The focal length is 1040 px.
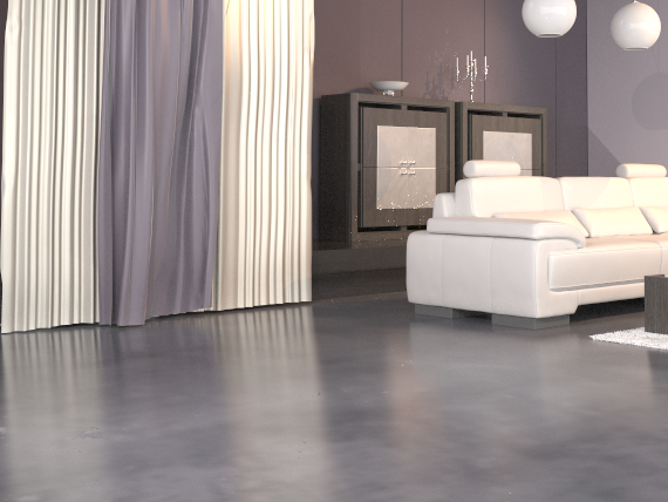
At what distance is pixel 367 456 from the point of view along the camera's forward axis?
2.84 meters

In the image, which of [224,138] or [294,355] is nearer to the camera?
[294,355]

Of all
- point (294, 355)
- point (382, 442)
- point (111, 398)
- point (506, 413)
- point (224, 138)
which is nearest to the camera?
point (382, 442)

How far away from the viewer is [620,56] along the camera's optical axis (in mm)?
9545

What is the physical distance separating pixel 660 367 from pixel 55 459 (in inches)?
93.8

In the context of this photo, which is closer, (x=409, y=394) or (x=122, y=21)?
(x=409, y=394)

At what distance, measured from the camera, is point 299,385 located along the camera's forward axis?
12.5 feet

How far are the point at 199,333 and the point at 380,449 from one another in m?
2.33

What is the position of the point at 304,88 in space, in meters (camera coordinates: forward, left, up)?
(6.22, 0.18, 0.98)

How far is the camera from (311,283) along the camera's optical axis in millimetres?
6320

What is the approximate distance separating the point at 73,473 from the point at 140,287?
269 cm

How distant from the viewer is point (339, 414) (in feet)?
11.0

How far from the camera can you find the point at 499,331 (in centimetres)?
514

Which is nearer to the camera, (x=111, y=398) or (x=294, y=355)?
(x=111, y=398)

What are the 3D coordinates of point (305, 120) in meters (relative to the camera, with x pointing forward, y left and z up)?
(6.23, 0.17, 0.79)

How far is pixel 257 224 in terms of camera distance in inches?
238

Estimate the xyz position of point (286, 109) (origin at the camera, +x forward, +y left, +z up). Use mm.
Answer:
(6101, 281, 832)

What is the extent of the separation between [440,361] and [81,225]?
6.91ft

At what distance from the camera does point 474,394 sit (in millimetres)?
3631

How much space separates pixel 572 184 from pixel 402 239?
1.73 metres

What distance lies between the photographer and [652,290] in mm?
4940

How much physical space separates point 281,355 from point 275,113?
6.73ft

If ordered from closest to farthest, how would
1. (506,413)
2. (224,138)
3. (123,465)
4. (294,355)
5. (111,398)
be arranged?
(123,465) < (506,413) < (111,398) < (294,355) < (224,138)
